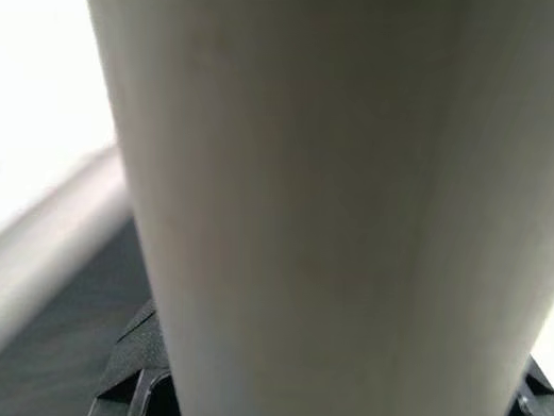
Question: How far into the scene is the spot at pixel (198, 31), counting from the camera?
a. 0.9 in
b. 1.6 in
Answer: b

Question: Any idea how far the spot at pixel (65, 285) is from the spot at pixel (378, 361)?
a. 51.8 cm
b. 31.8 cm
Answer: b

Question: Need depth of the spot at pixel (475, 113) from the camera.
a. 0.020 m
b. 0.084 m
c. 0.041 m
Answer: c

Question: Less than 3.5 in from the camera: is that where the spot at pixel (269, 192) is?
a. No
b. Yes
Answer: b

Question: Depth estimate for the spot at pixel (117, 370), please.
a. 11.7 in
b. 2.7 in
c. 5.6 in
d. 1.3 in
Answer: b

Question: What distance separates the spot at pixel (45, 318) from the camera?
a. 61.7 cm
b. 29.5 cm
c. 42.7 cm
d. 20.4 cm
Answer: b

